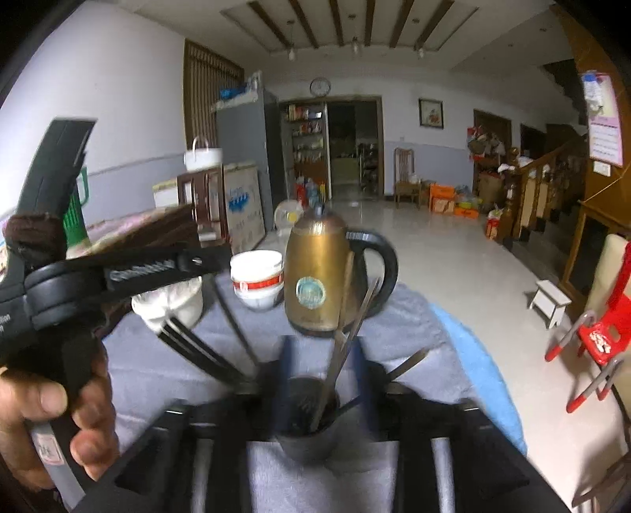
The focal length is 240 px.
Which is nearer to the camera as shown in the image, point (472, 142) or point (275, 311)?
point (275, 311)

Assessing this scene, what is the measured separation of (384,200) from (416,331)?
170.42 inches

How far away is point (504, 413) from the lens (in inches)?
9.62

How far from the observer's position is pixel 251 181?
7.419ft

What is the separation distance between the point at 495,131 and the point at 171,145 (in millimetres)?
5380

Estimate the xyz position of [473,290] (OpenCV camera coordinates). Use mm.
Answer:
(1185, 98, 1594)

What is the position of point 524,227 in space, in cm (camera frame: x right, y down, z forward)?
(245.0, -60.6, 207.7)

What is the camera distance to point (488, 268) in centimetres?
186.8

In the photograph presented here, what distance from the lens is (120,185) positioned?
1.243m

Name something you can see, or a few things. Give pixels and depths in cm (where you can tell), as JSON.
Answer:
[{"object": "flat metal utensil", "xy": [343, 347], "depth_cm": 22.0}, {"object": "brown stick", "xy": [348, 284]}]

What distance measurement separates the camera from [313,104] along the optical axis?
12.166 feet

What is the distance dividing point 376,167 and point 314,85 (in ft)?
6.668

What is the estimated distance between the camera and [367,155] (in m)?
4.284

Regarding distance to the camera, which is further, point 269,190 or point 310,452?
point 269,190

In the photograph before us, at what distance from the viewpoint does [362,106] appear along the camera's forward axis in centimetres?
370.2

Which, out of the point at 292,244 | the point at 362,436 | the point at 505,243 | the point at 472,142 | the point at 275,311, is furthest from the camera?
the point at 472,142

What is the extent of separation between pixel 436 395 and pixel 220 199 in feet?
5.082

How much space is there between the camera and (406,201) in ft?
13.525
